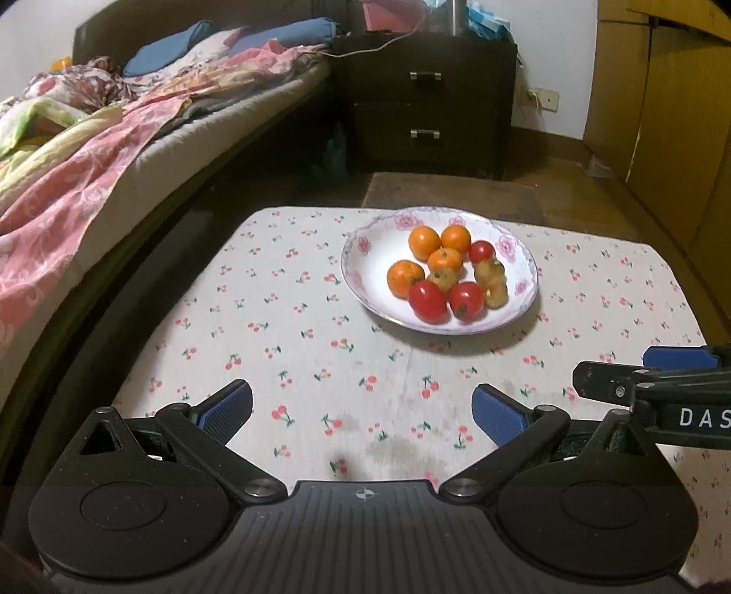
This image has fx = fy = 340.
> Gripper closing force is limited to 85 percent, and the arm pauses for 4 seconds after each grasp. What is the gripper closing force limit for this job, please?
85 percent
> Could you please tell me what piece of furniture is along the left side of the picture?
It is a bed with bedding piled on it.
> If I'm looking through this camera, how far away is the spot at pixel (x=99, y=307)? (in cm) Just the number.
24.6
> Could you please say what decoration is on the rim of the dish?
The rim is decorated with pink flowers.
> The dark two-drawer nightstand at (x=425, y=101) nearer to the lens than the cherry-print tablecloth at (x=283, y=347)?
no
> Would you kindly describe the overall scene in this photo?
The photo shows a bedroom with a table in front, where an oval dish holds a mix of orange, red and greenish-brown round items. A bed with colorful bedding is on the left, and dark furniture stands against the back wall. Black gripper parts with blue pads are visible along the bottom and right edge.
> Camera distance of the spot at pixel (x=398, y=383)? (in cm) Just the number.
25.3
